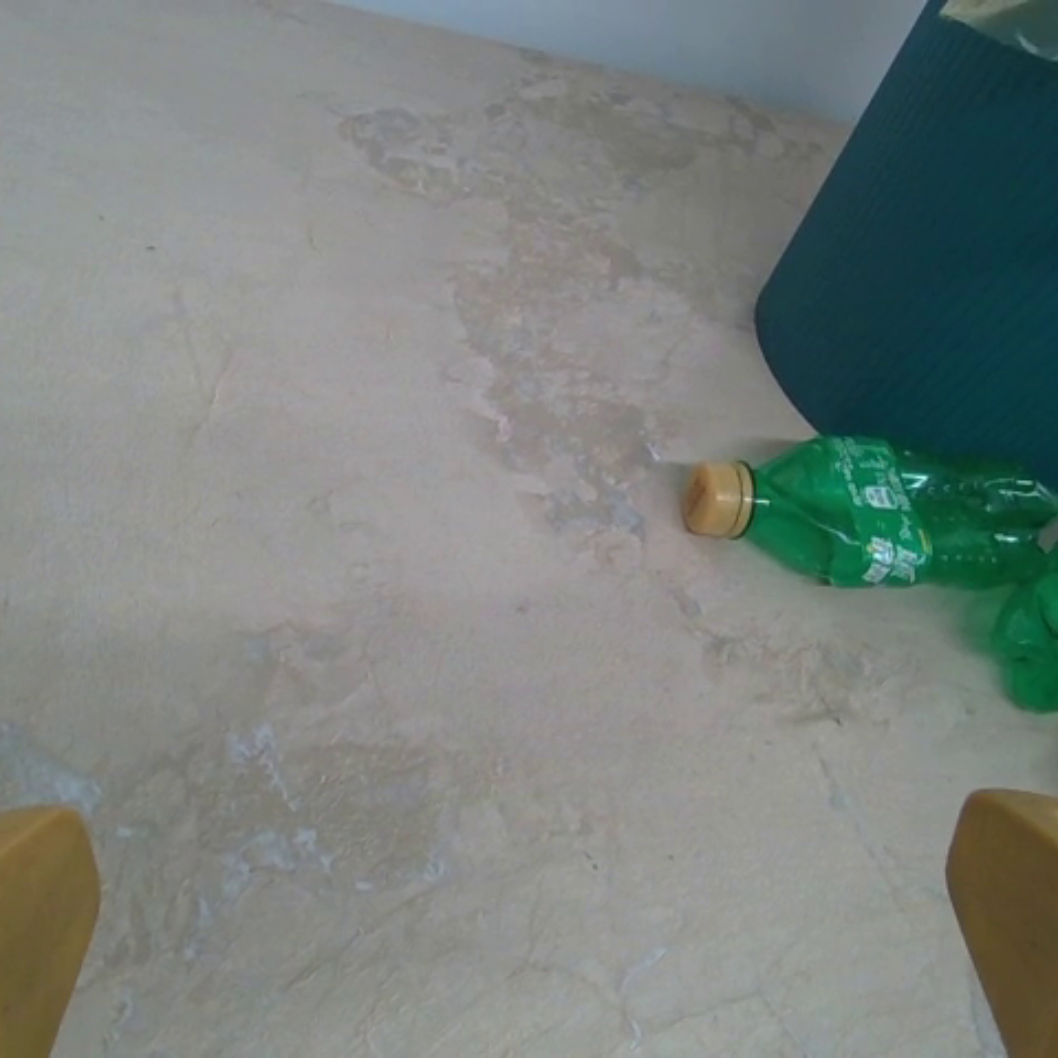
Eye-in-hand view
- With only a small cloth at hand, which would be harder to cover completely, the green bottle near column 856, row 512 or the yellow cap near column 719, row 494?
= the green bottle
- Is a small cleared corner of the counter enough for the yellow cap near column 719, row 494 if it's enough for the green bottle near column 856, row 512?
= yes
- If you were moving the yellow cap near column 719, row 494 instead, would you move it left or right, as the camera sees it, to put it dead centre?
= left
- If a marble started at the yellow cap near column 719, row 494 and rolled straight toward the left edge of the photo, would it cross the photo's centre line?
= yes
